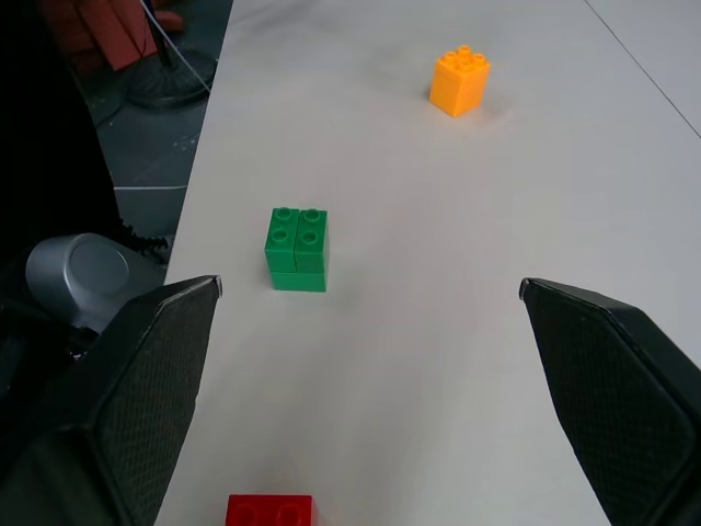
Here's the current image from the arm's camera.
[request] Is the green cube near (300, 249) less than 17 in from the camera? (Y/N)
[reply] Y
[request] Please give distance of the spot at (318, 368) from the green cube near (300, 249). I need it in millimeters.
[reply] 62
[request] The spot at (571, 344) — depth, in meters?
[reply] 0.081
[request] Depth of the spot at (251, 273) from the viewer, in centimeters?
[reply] 25.8
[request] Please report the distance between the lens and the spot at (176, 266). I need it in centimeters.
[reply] 26.2
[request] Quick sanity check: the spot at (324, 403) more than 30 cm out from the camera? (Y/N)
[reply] N
